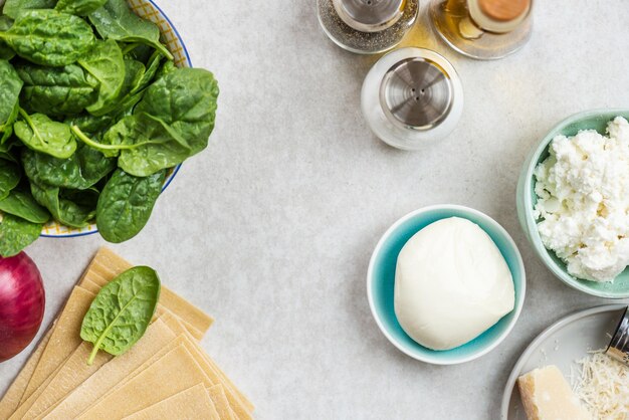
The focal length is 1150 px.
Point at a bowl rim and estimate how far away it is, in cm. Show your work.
Location: (517, 298)
Edges: (369, 262), (521, 306)
Size in the image = √((521 - 369)² + (306 - 262)²) = 158 px
Actual size ≈ 11.7 cm
Distance from the camera = focal length × actual size / size in the image = 1150 × 11.7 / 158 = 85.2 cm
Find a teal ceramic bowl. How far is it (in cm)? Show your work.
Location: (387, 283)
Edges: (373, 257), (517, 316)
Size in the image = √((517 - 373)² + (316 - 257)²) = 156 px
Actual size ≈ 11.6 cm
Distance from the camera = focal length × actual size / size in the image = 1150 × 11.6 / 156 = 85.5 cm
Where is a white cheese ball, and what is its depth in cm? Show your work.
Location: (451, 284)
Edges: (433, 349), (468, 220)
Size in the image = √((468 - 433)² + (349 - 220)²) = 134 px
Actual size ≈ 9.6 cm
Distance from the camera = focal length × actual size / size in the image = 1150 × 9.6 / 134 = 82.4 cm
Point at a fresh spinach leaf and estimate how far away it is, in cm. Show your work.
Location: (174, 120)
Edges: (124, 169), (212, 75)
Size in the image = √((212 - 124)² + (169 - 75)²) = 129 px
Actual size ≈ 8.3 cm
Distance from the camera = focal length × actual size / size in the image = 1150 × 8.3 / 129 = 74.0 cm
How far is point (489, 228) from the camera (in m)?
0.854
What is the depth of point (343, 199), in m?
0.871
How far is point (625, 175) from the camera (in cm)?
81.7
